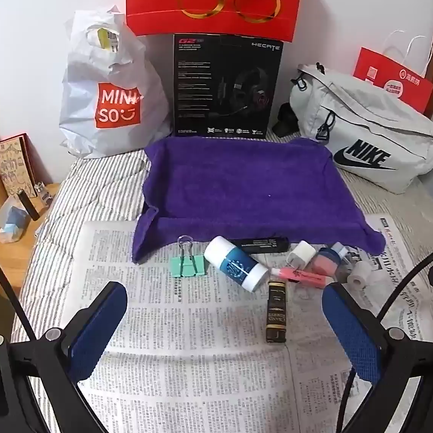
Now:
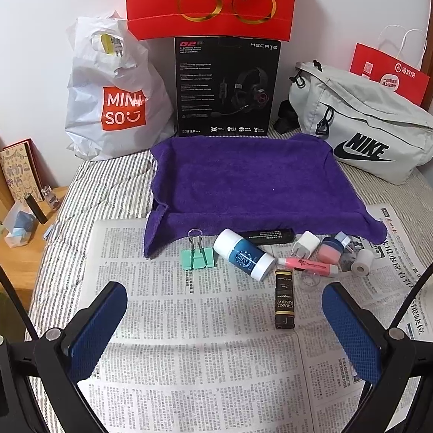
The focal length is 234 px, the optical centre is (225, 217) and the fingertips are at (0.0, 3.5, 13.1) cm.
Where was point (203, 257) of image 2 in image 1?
[193, 264]
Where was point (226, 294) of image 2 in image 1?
[216, 304]
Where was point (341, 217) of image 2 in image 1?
[338, 226]
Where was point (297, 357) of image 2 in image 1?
[287, 373]
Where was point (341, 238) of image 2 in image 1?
[338, 249]
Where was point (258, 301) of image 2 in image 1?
[248, 313]
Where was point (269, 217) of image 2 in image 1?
[264, 225]
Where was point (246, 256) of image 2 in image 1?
[238, 266]
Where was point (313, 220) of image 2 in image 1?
[309, 228]
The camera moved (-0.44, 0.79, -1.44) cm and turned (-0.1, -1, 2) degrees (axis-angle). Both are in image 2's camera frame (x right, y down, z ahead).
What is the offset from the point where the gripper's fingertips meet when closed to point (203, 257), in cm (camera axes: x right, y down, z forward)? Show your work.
Same point in image 1: (193, 264)
Lens distortion: small
Without the rotation = (193, 264) rotated by (0.1, 1, -2) degrees = (199, 264)
Shift in y = 264 - 257 = 7 px, too small to triangulate
Depth by eye ≈ 29.5 cm
Right of the camera = (x - centre x) * depth / focal length = (203 - 225) * 29.5 / 234 = -2.8 cm
Down from the camera = (y - centre y) * depth / focal length = (257 - 217) * 29.5 / 234 = 5.0 cm
From the fingertips = (right, down, depth) - fingertips = (-2.8, 5.0, 29.5) - (0.0, 3.5, 13.1) = (-2.8, 1.5, 16.4) cm
Would closing now pinch that exact spot? no
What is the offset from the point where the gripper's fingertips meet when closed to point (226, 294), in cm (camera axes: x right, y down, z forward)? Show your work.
Same point in image 1: (216, 304)
Lens distortion: too large to triangulate
Depth by eye ≈ 27.7 cm
Right of the camera ≈ 0.2 cm
Down from the camera ≈ 9.5 cm
From the fingertips = (right, down, depth) - fingertips = (0.2, 9.5, 27.7) - (0.0, 3.5, 13.1) = (0.2, 6.0, 14.6) cm
Would closing now pinch that exact spot? no
